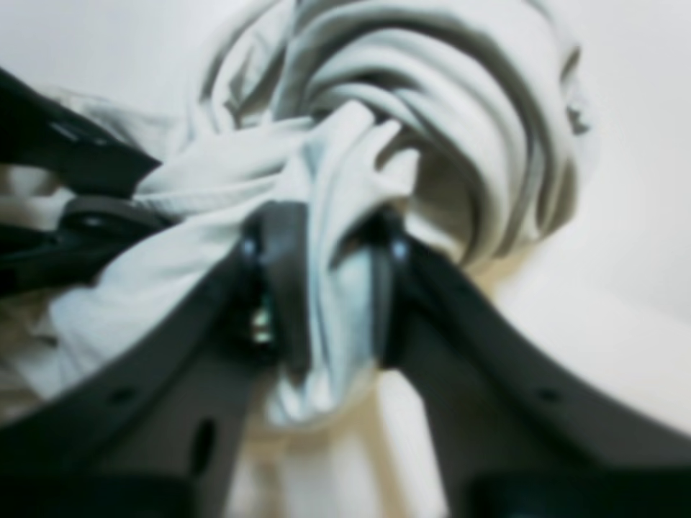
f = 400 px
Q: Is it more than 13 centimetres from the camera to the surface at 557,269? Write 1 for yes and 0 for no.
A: 1
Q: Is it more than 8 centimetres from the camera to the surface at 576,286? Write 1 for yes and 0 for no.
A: 1
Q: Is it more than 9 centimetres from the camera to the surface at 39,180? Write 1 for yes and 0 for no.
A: 1
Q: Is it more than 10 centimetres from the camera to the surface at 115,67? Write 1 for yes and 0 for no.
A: 1
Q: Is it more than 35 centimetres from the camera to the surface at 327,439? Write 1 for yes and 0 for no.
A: 0
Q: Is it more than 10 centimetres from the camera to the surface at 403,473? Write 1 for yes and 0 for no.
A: 1
